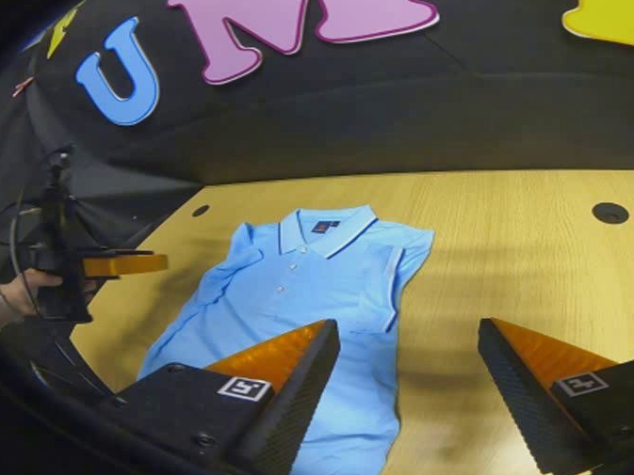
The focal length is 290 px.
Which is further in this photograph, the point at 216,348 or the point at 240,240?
the point at 240,240

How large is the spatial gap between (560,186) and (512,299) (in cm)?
26.9

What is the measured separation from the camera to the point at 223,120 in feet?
1.73

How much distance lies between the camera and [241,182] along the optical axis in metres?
0.76

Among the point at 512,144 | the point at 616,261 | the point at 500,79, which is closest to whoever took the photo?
the point at 616,261

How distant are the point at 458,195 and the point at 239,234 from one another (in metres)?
0.41

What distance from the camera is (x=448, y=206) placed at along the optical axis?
41.0cm

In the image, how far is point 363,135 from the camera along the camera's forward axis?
0.47 meters

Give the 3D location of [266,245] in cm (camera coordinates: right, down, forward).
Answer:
(-9.1, 1.7, 49.7)

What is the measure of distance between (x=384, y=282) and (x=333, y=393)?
0.17 metres

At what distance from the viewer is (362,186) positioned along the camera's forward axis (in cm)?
54.4

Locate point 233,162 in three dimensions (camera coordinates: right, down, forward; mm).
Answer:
(-222, -203, 667)

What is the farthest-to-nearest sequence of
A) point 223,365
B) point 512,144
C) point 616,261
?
1. point 512,144
2. point 616,261
3. point 223,365

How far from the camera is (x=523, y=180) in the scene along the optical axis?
0.38 m

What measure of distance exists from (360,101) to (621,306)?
48.8 cm

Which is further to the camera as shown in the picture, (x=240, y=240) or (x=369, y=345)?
(x=240, y=240)

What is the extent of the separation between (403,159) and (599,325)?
44.4cm

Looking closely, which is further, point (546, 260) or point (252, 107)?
point (252, 107)

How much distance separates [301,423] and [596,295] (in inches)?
12.99

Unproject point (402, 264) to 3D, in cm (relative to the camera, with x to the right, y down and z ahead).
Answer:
(10.8, 4.0, 35.2)

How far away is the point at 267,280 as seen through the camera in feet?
1.42

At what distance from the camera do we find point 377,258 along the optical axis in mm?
375

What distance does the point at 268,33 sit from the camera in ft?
1.00
